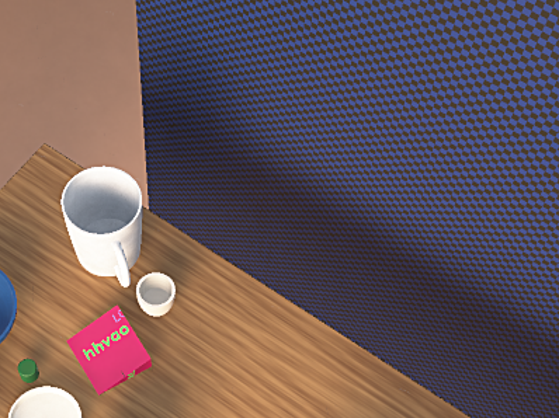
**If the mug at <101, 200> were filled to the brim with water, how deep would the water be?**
Roughly 10.6 cm

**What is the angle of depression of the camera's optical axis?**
Roughly 59 degrees

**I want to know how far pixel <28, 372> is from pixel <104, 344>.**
Roughly 9.3 cm

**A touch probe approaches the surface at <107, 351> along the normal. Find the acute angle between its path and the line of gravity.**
Roughly 19 degrees

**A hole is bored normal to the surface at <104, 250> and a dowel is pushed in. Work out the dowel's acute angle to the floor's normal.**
Roughly 87 degrees

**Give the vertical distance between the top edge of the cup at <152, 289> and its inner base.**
Roughly 2.8 cm

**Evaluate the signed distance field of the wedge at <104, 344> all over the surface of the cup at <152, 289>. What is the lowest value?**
Roughly 2.4 cm

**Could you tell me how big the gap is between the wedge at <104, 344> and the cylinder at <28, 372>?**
Roughly 4.5 cm

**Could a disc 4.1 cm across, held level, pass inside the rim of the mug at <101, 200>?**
Yes

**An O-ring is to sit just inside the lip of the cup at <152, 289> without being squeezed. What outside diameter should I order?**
Roughly 3.9 cm

